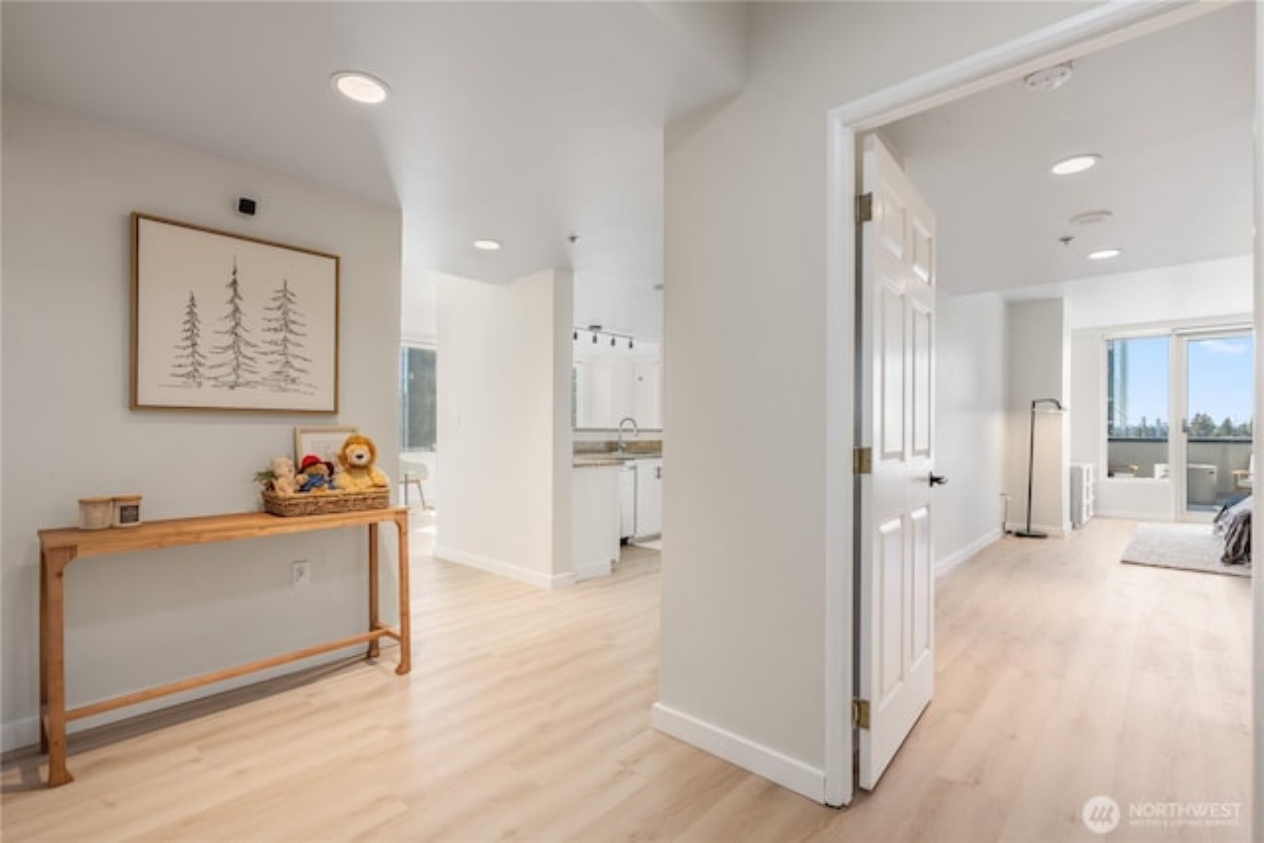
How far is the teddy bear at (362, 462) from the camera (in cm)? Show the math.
Edge pixels: (361, 433), (361, 491)
Physical size: about 26.3 cm
Size in pixels = 491 - 433 = 58 px
Focal length: about 620 px
Distance from the camera = focal length * physical size / size in pixels = 620 * 26.3 / 58 = 281.1 cm
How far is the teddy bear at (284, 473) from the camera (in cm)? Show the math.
Edge pixels: (284, 456), (284, 495)
Physical size: about 16.6 cm
Size in pixels = 495 - 456 = 39 px
Distance from the camera = focal length * physical size / size in pixels = 620 * 16.6 / 39 = 263.9 cm
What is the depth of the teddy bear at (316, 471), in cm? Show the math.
Edge pixels: (296, 474), (334, 474)
Physical size: about 16.7 cm
Size in pixels = 334 - 296 = 38 px
Distance from the camera = focal length * physical size / size in pixels = 620 * 16.7 / 38 = 272.5 cm
